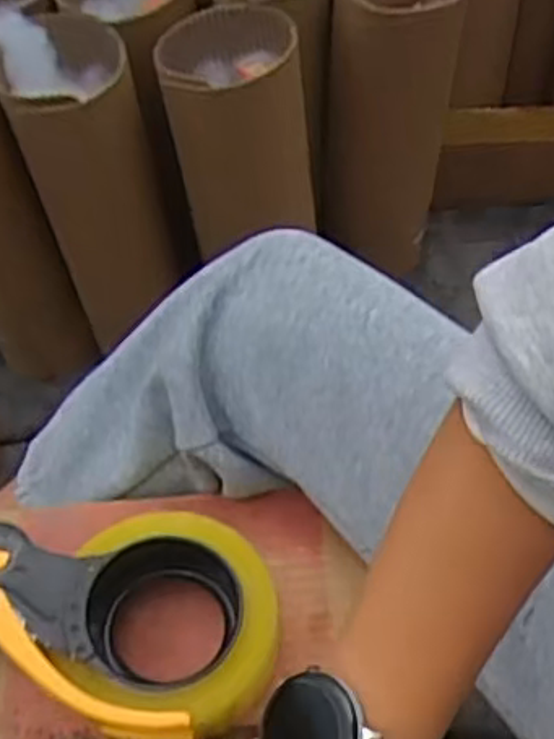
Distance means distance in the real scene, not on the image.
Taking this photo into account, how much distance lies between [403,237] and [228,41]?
39.0cm

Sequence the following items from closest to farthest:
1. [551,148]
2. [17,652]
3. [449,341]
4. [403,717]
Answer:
[403,717]
[17,652]
[449,341]
[551,148]

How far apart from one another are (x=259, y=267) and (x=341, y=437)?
0.333 ft

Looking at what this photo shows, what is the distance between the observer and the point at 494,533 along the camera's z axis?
0.996ft

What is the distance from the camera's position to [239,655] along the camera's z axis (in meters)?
0.443

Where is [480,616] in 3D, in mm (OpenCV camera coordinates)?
(71, 86, 309)

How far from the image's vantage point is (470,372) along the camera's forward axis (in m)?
0.301

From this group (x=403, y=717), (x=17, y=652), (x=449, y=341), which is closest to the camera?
(x=403, y=717)

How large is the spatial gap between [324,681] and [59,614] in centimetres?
17.3

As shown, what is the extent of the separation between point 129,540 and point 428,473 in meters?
0.211

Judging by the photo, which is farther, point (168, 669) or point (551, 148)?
point (551, 148)

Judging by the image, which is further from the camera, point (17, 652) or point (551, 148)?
point (551, 148)

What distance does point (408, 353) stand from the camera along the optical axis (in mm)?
469

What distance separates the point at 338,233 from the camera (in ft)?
3.342

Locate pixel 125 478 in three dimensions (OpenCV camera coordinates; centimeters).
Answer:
(-8.5, 6.3, 53.5)

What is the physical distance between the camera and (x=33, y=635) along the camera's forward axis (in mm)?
435

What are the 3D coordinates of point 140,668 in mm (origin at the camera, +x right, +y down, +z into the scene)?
(-73, 161, 490)

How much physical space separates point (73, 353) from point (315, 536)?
372 millimetres

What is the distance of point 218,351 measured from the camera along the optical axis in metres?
0.498

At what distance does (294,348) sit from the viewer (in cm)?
47.8

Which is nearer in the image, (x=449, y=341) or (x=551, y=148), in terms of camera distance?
(x=449, y=341)

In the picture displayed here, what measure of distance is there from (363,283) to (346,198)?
490 mm

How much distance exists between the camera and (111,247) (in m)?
0.760
